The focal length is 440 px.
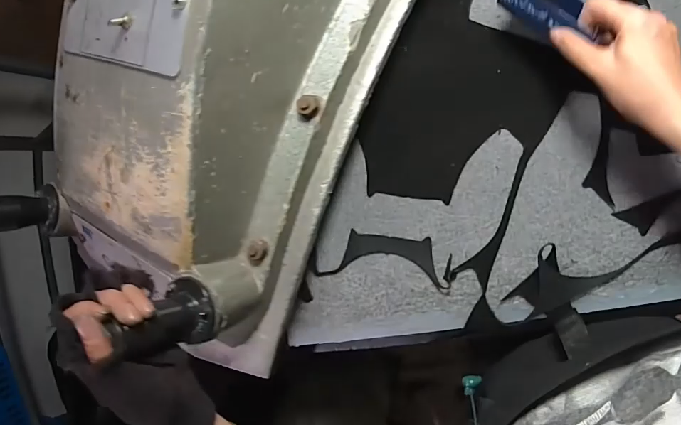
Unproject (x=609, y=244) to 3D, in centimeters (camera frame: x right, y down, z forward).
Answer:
(25.2, 2.4, 35.8)

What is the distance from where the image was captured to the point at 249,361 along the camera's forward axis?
43.6 cm

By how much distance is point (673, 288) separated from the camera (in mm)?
331

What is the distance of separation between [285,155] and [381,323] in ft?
0.639

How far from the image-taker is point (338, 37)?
14.32 inches

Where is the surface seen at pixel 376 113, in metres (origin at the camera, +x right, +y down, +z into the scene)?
(0.033, -0.101, 0.439)

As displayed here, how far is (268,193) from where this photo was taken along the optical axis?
387mm

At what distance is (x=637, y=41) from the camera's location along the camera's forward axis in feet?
0.775

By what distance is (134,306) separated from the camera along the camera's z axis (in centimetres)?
29.1

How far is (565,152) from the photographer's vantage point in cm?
37.5

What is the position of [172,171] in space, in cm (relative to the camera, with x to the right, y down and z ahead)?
(-13.1, -3.5, 32.1)

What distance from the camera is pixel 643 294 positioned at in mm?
343

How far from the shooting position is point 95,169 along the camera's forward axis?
1.220ft

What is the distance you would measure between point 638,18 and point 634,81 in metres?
0.049
